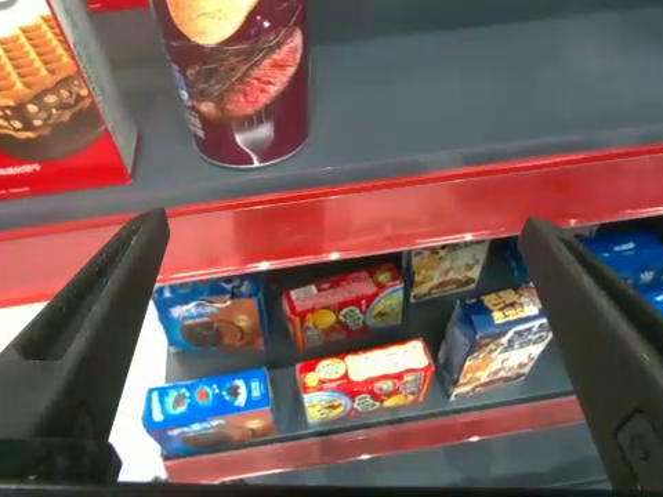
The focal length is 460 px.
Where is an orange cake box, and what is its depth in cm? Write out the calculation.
Pixel: (358, 381)
Opposite edges: (302, 394), (433, 367)
Span in the image = sqrt((433 - 302)^2 + (394 - 367)^2) = 134 px
Real span: about 13.3 cm
Distance = focal length * real span / span in the image = 460 * 13.3 / 134 = 45.7 cm
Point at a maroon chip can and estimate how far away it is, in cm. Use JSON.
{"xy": [235, 40], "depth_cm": 17.1}
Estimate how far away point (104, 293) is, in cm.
9.2
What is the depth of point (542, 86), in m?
0.251
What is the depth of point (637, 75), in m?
0.260
